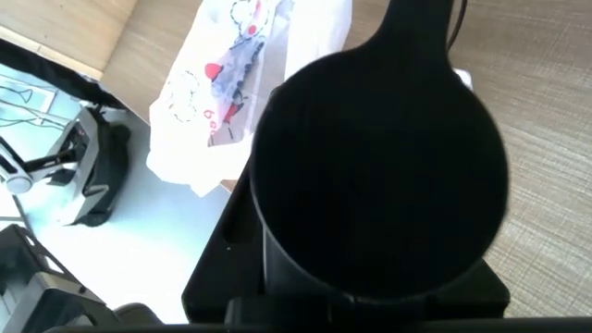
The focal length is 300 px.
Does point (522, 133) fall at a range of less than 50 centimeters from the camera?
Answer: Yep.
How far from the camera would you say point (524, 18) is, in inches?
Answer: I'd say 11.1 inches.
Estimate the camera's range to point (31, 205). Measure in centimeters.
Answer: Depth: 236.9 centimeters.
